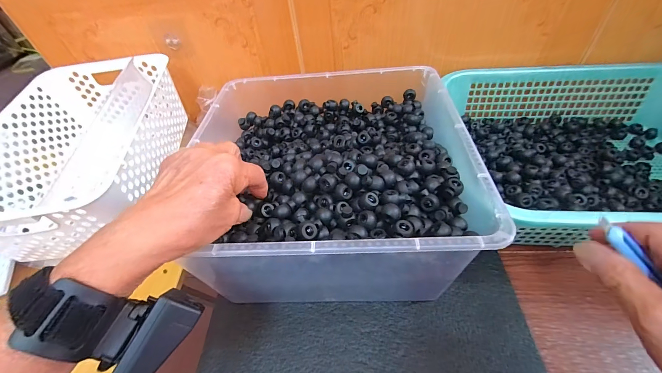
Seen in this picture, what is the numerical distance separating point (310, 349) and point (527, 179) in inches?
12.82

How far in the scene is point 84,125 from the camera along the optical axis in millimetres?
515

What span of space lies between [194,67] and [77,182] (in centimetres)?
26.9

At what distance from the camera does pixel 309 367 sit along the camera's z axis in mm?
296

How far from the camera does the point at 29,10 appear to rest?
445mm

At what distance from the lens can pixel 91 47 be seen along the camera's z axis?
0.502 metres

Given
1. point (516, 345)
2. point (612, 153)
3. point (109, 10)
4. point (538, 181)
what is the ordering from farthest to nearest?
point (109, 10)
point (612, 153)
point (538, 181)
point (516, 345)

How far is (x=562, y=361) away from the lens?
0.289 meters

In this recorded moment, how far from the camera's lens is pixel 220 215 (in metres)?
0.220

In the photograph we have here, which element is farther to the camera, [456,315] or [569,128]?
[569,128]

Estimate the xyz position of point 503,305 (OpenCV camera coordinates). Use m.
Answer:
(0.186, 0.129, 0.321)

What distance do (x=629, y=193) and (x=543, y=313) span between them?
19.3 centimetres

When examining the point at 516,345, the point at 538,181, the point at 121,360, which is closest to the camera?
the point at 121,360

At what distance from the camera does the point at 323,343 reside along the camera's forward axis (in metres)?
0.310

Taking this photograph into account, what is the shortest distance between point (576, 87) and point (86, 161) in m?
0.801

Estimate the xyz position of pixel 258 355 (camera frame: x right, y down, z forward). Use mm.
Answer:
(-75, 175, 308)

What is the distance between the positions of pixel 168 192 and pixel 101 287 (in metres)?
0.069

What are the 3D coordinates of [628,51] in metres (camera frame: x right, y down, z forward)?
(0.437, -0.199, 0.439)

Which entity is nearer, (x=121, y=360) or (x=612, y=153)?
(x=121, y=360)

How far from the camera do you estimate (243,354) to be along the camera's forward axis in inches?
12.22

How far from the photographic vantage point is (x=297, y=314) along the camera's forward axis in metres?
0.332

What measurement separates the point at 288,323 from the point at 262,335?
29mm

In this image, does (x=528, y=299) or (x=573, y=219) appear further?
(x=528, y=299)
